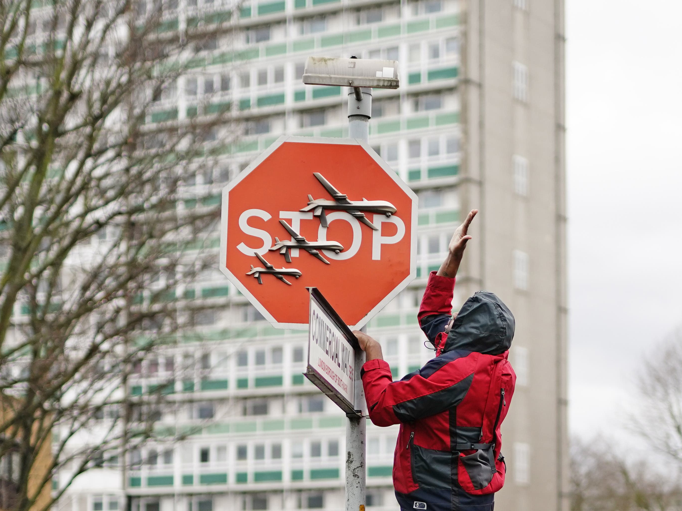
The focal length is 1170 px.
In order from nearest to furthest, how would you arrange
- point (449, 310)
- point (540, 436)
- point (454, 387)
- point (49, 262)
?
point (454, 387), point (449, 310), point (49, 262), point (540, 436)

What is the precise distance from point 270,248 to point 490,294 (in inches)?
33.6

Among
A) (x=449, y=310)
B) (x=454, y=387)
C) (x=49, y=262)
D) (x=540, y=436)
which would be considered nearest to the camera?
(x=454, y=387)

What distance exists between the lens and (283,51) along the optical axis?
204 ft

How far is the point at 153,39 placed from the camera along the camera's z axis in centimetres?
1596

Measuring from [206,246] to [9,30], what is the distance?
502 cm

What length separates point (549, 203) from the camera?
60962 millimetres

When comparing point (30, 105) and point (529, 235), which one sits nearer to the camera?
point (30, 105)

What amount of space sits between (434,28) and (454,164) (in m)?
7.12

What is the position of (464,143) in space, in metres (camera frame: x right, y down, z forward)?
(6.12, -5.55, 57.78)

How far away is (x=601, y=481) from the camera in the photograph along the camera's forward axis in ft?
230

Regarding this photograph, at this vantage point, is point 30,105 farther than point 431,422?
Yes

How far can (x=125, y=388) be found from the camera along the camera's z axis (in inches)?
827

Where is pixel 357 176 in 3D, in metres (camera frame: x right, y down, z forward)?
(0.07, -0.31, 4.61)

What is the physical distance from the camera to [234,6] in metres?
17.0

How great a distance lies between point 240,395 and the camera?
60.4m

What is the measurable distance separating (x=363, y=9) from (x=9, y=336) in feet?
82.8

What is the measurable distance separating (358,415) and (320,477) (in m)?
54.3

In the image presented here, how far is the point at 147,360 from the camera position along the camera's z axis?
17798 millimetres

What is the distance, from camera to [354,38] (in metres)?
60.7

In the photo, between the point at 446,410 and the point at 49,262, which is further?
the point at 49,262

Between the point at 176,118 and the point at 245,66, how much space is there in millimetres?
4279

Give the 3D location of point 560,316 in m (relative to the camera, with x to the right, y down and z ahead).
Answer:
(11.40, 3.15, 60.75)
